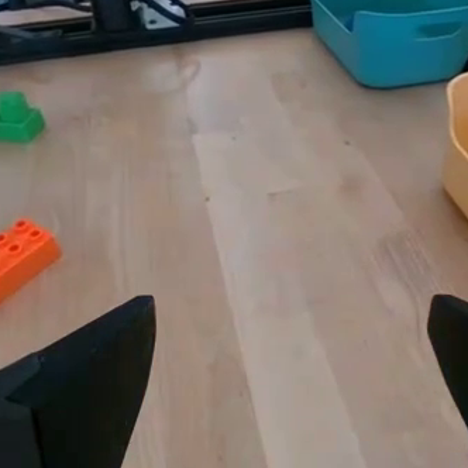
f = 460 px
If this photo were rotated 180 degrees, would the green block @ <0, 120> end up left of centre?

No.

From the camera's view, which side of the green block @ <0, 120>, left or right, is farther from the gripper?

Left.

